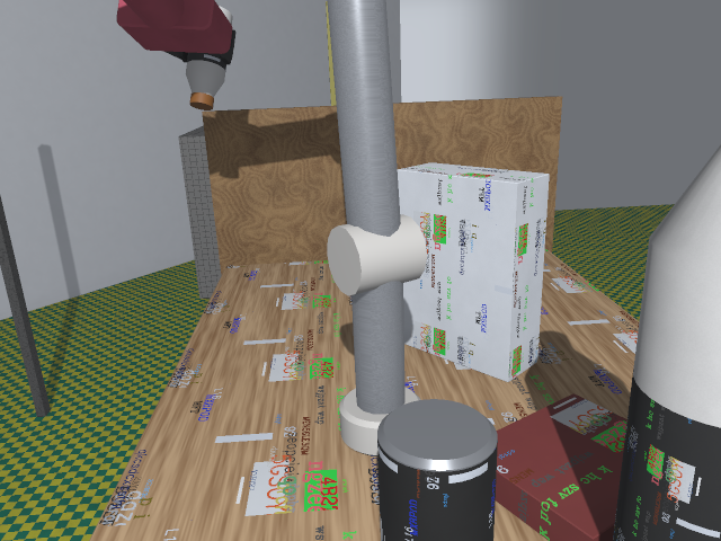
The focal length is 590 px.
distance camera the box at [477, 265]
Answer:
~622 mm
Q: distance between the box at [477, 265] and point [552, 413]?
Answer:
~171 mm
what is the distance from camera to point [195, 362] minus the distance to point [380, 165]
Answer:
~248 mm
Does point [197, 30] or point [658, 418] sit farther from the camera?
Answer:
Point [197, 30]
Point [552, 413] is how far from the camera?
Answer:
~524 mm
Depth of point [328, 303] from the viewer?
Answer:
~870 mm
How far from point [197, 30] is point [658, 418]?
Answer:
~595 mm
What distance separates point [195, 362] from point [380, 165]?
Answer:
~378 mm
